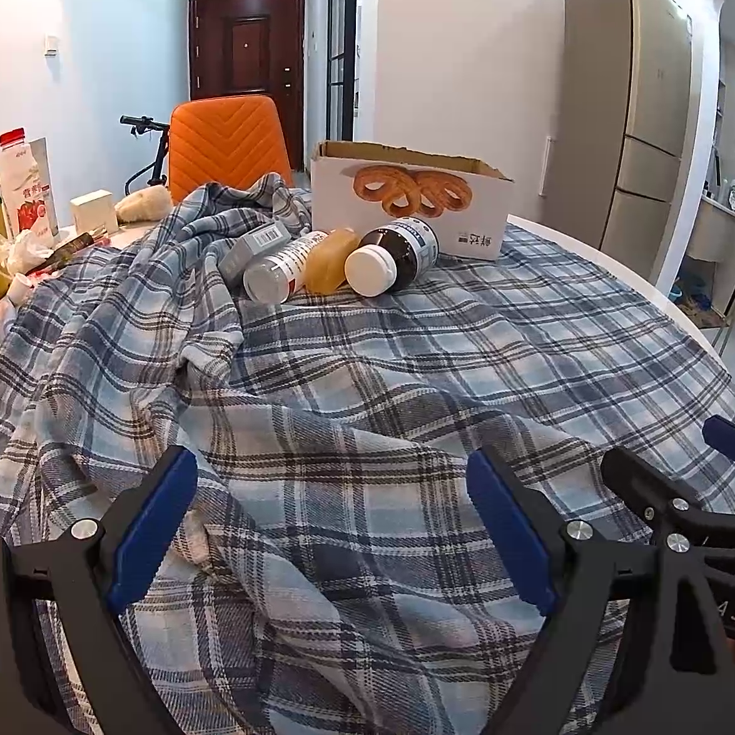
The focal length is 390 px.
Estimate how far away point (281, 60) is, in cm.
314.3
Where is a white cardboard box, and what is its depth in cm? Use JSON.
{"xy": [364, 186], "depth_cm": 35.1}
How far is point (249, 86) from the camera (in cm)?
327.0
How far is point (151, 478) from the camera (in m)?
0.09
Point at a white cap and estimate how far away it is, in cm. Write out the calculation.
Pixel: (371, 270)
Endpoints: (359, 247), (382, 293)
Span in pixels = √((382 - 359)² + (293 - 247)²) = 51 px
True span ≈ 3.8 cm
Distance = focal length × true span / span in pixels = 390 × 3.8 / 51 = 29.1 cm
